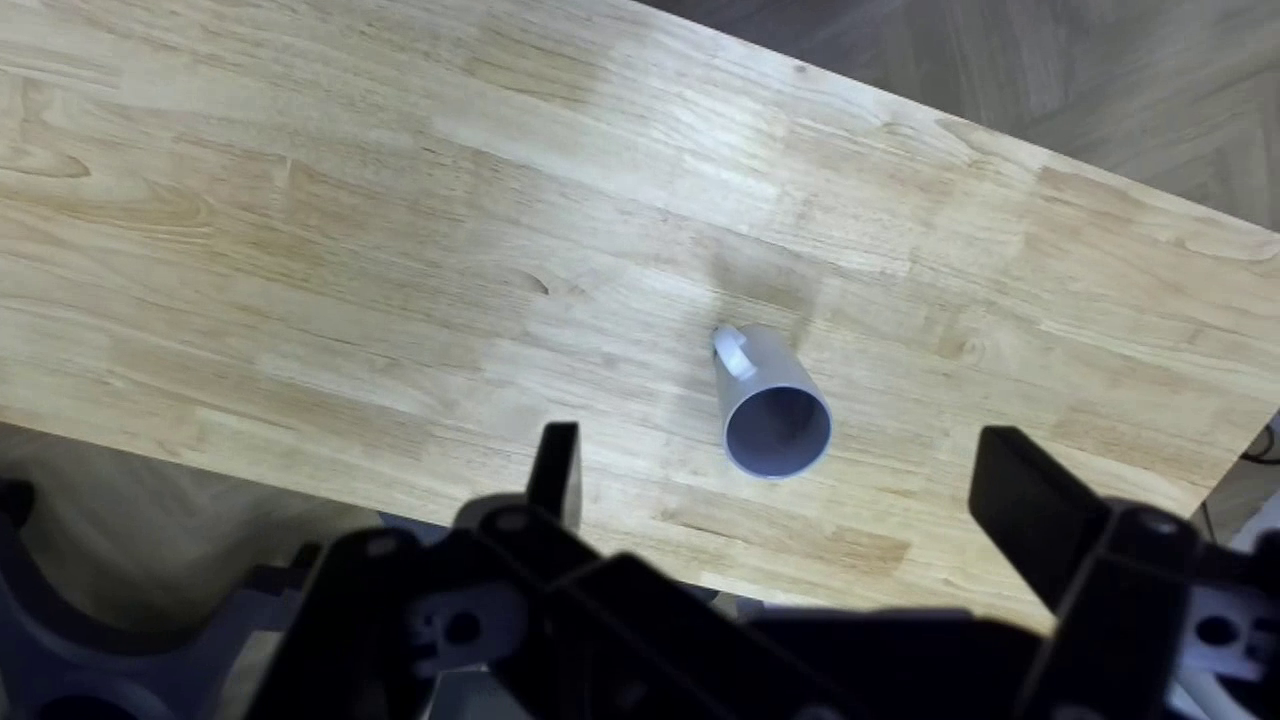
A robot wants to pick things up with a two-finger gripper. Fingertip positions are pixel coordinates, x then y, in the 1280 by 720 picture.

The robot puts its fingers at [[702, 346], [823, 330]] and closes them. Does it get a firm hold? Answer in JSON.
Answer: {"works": false, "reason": "slips"}

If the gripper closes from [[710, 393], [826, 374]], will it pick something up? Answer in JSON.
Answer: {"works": true}

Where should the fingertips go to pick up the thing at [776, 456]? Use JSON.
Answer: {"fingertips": [[713, 403], [829, 393]]}

